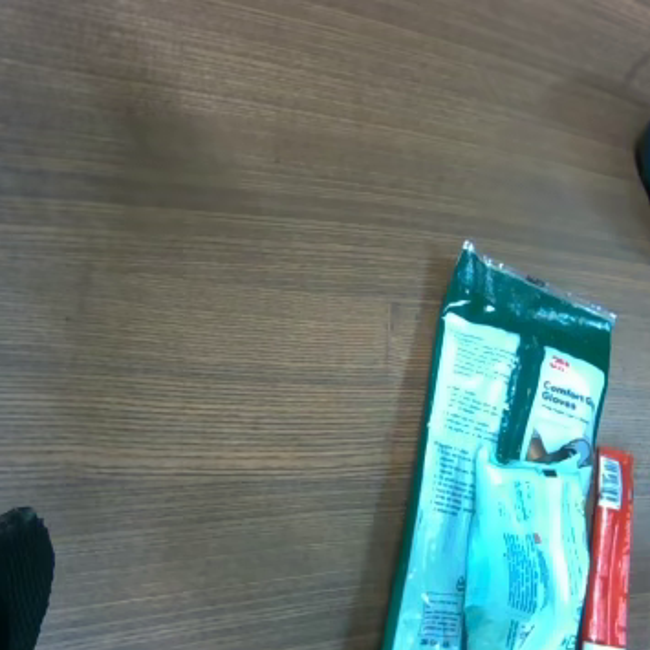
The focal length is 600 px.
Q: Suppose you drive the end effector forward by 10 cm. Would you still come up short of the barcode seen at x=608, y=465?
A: yes
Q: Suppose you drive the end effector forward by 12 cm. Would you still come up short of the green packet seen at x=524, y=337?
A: yes
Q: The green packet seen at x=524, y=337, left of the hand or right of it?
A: From what I can see, right.
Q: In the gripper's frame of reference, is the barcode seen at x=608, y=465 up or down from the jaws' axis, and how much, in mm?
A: For the arm to point straight at the barcode seen at x=608, y=465, its up/down shift in the end effector's frame is 182 mm down.
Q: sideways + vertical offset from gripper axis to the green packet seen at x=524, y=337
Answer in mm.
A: Move 101 mm to the right and 95 mm down.
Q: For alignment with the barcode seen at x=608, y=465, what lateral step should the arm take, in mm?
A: That's 164 mm to the right.
